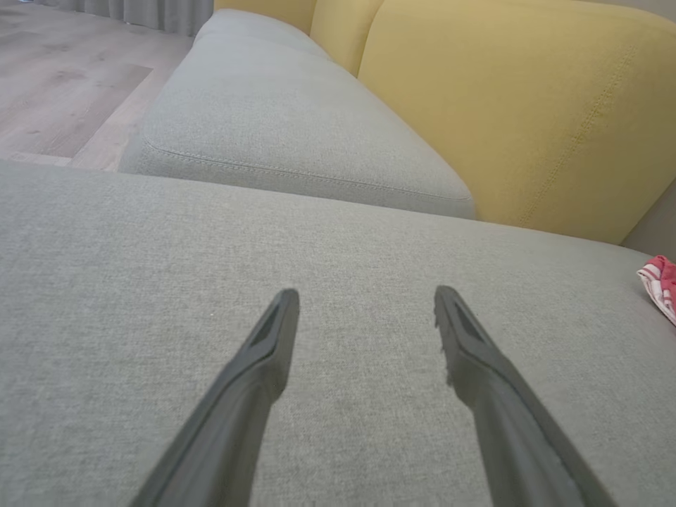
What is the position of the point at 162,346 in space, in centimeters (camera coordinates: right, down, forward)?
(-8.1, 4.3, 16.3)

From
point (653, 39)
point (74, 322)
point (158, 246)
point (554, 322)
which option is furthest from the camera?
point (653, 39)

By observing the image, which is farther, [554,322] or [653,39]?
[653,39]

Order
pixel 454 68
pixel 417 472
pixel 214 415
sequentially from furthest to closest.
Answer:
pixel 454 68 → pixel 417 472 → pixel 214 415

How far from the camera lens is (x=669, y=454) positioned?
17.3 centimetres

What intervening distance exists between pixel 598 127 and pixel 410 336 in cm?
51.4

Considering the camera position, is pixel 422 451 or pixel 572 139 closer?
pixel 422 451

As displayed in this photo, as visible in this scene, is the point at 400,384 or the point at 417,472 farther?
the point at 400,384

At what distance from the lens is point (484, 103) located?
0.68 metres

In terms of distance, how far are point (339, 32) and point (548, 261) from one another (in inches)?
67.22

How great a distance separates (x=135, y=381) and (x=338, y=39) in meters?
1.88

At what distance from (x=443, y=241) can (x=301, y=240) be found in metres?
0.14

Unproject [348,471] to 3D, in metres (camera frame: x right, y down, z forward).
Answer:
(0.004, 0.089, 0.135)

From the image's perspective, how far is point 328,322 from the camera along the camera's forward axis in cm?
19.7

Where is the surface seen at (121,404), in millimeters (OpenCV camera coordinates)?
(-86, 60, 138)

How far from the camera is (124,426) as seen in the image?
5.19 inches

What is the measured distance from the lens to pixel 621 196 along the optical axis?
56.9 centimetres

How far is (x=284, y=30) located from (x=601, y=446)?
2.14 meters

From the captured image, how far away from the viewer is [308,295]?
21.2cm

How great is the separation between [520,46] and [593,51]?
0.515 feet

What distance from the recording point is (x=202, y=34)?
1423 millimetres

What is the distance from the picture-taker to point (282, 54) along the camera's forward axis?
1052mm

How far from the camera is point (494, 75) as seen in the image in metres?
0.66
